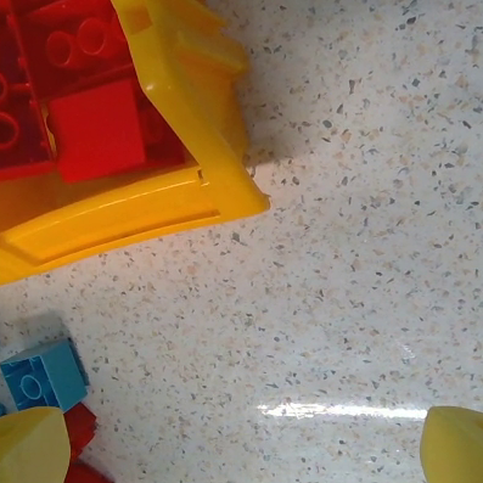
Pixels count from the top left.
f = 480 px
Question: Do the jaws appear to the right of the blue square brick seen at [44, 376]?
[A] Yes
[B] No
Answer: A

Question: i'm wondering: would 200 mm forward leave the fingertips short of the blue square brick seen at [44, 376]?
[A] No
[B] Yes
Answer: A

